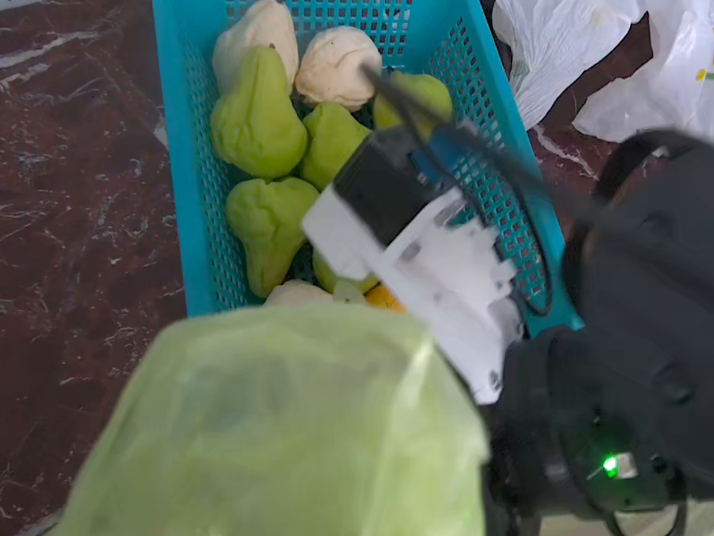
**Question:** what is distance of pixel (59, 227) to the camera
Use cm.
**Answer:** 42.9 centimetres

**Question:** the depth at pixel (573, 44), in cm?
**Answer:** 42.8 centimetres

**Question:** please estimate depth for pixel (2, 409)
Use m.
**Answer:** 0.392 metres

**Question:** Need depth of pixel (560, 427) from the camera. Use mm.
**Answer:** 156 millimetres

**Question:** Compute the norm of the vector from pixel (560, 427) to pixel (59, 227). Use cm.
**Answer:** 40.1 centimetres

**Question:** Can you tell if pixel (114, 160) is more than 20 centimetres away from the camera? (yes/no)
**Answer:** yes

